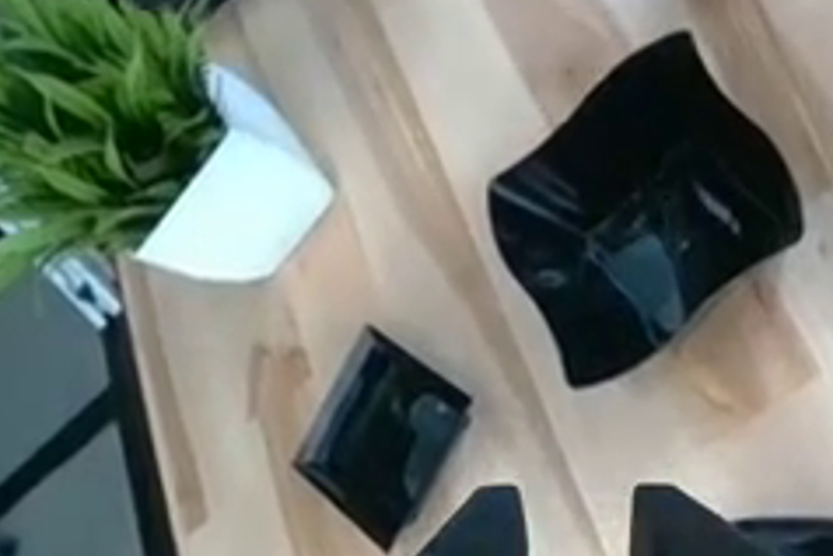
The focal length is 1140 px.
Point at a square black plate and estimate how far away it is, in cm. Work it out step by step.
Position in the image: (393, 417)
Endpoints: (341, 508), (422, 365)
Apparent size = sqrt((422 - 341)^2 + (508 - 365)^2) = 164 px
Actual size ≈ 6.0 cm
Depth = focal length * actual size / apparent size = 1140 * 6.0 / 164 = 41.7 cm
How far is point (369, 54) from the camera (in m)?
0.48
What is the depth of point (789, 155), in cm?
35.2
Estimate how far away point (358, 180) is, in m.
0.47
